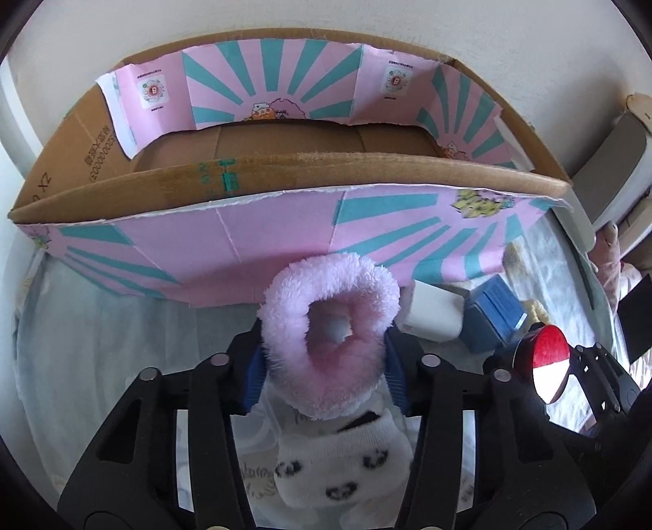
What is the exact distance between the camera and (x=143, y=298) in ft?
0.466

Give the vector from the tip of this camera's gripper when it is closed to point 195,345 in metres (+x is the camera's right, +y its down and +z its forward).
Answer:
(-0.082, 0.018, 0.007)

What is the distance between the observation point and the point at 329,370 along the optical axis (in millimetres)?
102

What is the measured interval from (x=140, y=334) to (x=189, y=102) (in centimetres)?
20.9

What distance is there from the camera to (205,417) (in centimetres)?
5.3

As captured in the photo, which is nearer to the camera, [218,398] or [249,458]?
[218,398]

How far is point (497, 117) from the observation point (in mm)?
154

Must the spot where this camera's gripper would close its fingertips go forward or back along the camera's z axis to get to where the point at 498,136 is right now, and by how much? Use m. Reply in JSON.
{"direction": "forward", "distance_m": 0.032}

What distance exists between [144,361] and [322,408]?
12.2 centimetres

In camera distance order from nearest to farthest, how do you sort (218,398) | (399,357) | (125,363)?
(218,398), (399,357), (125,363)

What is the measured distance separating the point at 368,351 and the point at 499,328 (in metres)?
0.100

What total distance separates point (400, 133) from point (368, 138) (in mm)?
46

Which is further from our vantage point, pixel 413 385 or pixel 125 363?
pixel 125 363

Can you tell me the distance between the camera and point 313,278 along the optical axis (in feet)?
0.333

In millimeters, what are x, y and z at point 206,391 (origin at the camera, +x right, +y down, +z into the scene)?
(-36, 39, 63)

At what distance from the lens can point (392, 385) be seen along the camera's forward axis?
0.281ft

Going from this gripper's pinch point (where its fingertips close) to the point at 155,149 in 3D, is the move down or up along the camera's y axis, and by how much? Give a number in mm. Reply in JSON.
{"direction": "up", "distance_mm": 152}

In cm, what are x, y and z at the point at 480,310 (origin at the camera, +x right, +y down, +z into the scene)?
(10.0, 3.2, 13.8)

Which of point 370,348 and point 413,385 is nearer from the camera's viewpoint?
point 413,385

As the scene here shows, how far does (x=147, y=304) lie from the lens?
0.463ft

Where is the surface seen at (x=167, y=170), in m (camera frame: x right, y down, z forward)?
(-0.050, -0.029, 0.064)

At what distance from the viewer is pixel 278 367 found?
0.309 feet

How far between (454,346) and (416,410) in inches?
4.65

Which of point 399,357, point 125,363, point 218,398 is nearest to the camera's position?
point 218,398

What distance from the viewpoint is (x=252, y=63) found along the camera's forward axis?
160 millimetres

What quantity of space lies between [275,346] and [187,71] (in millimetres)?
233

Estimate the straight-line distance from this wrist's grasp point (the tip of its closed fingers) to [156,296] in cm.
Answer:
11.4
